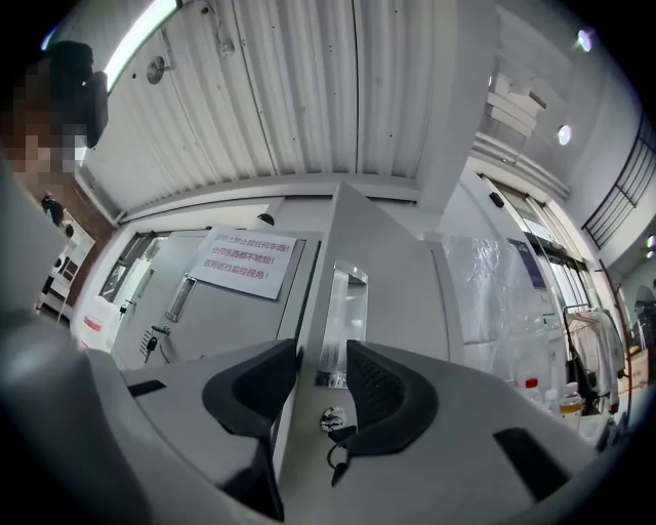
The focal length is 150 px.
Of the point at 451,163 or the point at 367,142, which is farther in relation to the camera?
the point at 367,142

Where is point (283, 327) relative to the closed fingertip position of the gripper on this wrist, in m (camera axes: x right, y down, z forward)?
(-0.066, 0.056, 0.144)

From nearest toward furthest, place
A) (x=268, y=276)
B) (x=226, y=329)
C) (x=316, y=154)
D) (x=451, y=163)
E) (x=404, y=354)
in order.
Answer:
(x=404, y=354) < (x=226, y=329) < (x=268, y=276) < (x=451, y=163) < (x=316, y=154)

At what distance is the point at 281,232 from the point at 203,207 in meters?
1.66

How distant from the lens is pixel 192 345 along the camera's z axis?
21.6 centimetres

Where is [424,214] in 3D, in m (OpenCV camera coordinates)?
(0.753, -0.378, 1.028)

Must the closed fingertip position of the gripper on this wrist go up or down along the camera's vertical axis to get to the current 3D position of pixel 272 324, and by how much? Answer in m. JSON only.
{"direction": "down", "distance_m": 0.052}

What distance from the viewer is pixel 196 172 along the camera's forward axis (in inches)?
50.47

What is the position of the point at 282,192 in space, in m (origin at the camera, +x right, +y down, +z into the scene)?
(-0.370, -0.617, 1.226)

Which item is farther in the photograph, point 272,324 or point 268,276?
point 268,276

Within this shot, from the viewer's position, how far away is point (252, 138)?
101.9 centimetres

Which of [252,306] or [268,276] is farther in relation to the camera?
[268,276]

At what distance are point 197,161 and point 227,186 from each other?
0.48 m

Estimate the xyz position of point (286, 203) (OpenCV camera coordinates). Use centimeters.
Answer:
(-33.1, -51.5, 123.6)

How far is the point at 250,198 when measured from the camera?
130.9cm

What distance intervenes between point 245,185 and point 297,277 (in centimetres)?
141.6

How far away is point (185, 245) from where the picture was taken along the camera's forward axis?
40.6cm

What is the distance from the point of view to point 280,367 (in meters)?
0.08

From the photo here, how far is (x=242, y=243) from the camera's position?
341 millimetres

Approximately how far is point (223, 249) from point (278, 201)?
104.5cm

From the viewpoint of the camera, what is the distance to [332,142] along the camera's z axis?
1012 millimetres

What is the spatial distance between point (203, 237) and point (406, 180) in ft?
4.53

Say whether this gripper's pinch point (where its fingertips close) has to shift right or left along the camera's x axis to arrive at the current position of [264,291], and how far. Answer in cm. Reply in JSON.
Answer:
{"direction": "left", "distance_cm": 10.9}

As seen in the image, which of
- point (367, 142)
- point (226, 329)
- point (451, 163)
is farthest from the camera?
point (367, 142)

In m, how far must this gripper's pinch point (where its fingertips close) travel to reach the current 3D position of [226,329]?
0.23

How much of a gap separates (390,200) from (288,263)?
1146 mm

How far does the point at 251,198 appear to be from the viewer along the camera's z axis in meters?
1.31
